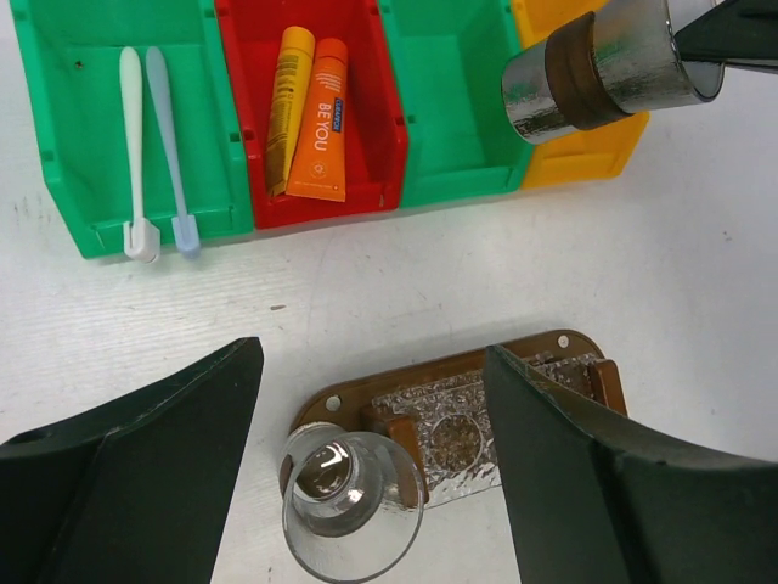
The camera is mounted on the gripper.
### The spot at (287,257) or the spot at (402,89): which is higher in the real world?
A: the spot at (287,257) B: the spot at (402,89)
B

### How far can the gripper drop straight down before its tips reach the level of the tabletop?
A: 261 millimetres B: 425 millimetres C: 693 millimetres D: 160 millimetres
A

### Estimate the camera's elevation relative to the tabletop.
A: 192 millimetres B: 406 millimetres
B

